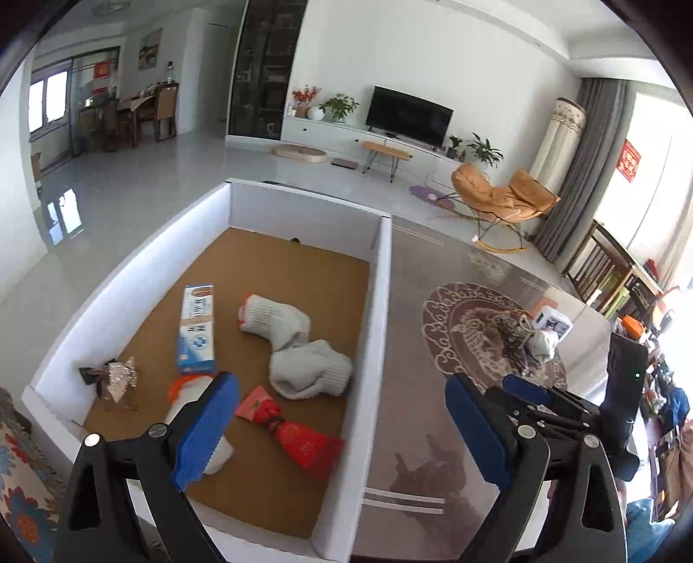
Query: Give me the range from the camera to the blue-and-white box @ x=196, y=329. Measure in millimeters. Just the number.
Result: 279
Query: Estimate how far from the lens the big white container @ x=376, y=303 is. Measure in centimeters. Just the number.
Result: 27.5
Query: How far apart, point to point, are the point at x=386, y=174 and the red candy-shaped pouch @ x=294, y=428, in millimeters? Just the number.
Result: 2876
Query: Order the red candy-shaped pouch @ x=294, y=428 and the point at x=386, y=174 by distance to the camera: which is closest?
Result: red candy-shaped pouch @ x=294, y=428
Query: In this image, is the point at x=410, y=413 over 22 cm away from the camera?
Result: Yes
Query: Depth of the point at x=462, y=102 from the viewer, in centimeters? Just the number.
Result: 205.3
